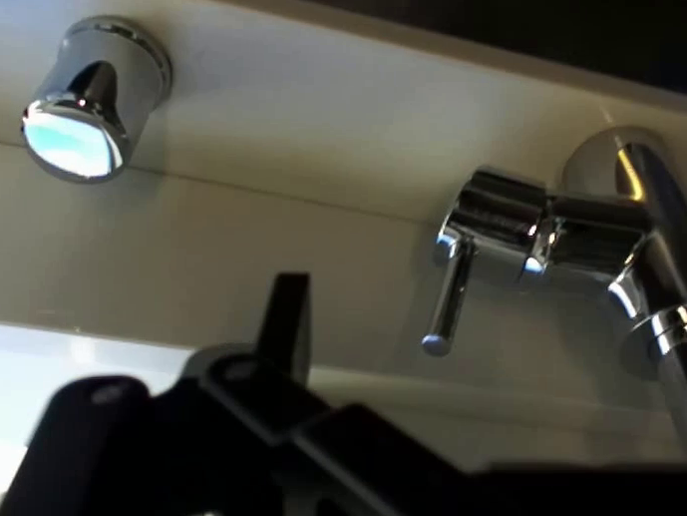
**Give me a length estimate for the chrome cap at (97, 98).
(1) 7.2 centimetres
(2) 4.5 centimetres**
(1)

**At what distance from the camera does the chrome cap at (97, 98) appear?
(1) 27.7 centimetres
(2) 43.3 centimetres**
(1)

